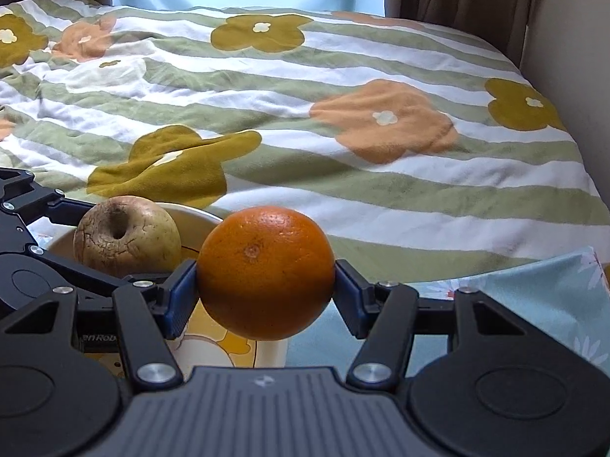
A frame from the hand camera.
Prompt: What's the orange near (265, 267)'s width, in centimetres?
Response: 4.8

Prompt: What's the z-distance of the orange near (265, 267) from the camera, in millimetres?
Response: 118

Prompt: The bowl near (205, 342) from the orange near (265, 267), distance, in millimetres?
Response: 135

